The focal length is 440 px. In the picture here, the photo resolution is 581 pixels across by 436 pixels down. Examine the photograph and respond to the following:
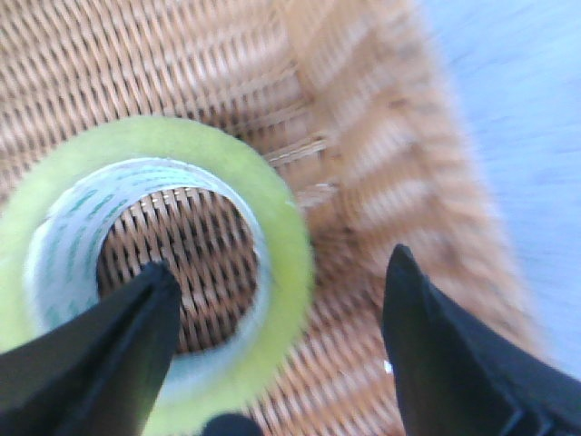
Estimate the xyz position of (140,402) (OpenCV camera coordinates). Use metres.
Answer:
(-0.031, 0.042, 0.092)

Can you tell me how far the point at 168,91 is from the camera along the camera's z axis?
8.45 inches

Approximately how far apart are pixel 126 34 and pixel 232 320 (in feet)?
0.476

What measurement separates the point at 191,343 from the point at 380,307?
0.088 metres

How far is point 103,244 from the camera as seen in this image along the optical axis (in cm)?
20.4

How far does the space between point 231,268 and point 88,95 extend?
10.8 centimetres

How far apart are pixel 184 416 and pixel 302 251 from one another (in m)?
0.067

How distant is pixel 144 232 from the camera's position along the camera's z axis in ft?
0.684

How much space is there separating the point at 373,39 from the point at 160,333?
12.2 cm

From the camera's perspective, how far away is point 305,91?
211 millimetres

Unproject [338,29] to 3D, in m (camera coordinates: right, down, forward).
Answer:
(0.019, -0.067, 0.178)

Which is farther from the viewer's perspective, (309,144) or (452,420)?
(309,144)

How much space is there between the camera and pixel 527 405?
0.208ft

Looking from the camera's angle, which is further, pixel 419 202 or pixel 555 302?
pixel 555 302

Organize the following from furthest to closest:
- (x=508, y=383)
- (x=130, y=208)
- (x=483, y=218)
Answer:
(x=130, y=208) → (x=483, y=218) → (x=508, y=383)

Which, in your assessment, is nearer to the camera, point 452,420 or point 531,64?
point 452,420

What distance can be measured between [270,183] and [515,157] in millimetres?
133

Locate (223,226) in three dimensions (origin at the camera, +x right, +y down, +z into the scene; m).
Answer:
(-0.032, 0.014, 0.208)

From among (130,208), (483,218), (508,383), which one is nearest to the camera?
(508,383)

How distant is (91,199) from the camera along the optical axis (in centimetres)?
16.8

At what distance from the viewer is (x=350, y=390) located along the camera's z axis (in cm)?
20.0

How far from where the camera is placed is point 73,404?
68 mm

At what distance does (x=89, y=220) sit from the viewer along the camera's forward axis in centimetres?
17.9
